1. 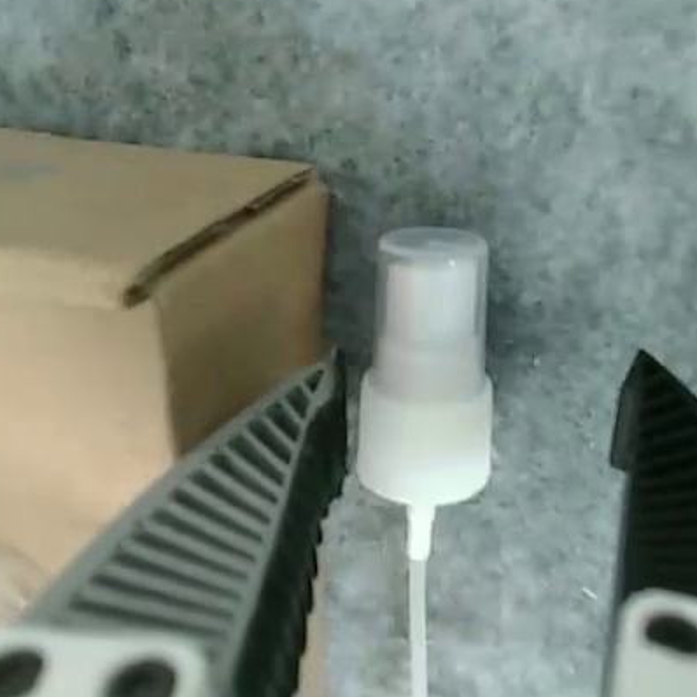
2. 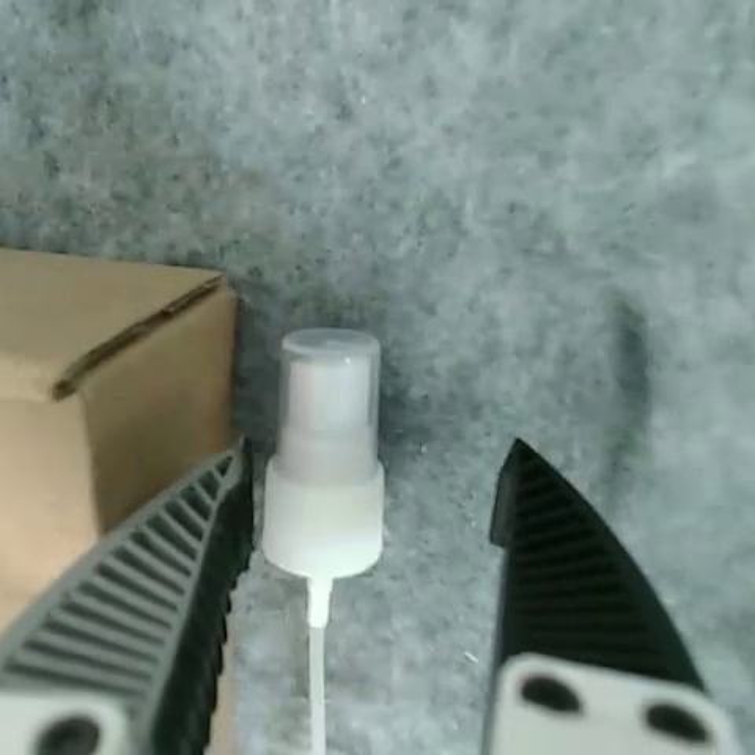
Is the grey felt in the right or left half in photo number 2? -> right
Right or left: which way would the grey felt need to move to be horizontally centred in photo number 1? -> left
